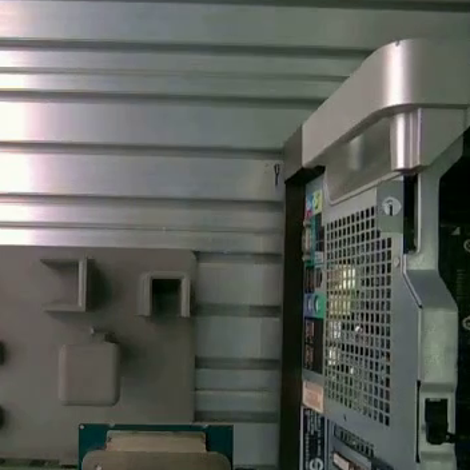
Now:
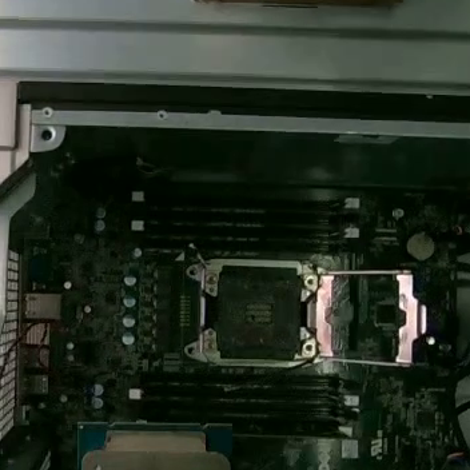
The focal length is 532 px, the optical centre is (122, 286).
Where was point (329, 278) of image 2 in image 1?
out of view
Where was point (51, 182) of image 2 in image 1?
hidden
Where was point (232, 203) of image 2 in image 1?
out of view
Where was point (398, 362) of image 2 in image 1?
out of view
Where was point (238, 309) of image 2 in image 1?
out of view
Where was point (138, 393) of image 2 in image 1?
hidden
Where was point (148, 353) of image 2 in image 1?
hidden
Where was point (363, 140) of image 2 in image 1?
out of view
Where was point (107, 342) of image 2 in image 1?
hidden
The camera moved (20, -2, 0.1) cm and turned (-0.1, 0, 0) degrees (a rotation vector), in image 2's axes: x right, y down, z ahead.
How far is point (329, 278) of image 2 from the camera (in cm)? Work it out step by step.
Match in image 1: out of view, so can't triangulate
Estimated depth: about 36.4 cm
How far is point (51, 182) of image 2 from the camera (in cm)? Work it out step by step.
Match in image 1: hidden, so can't triangulate
Estimated depth: about 29.1 cm
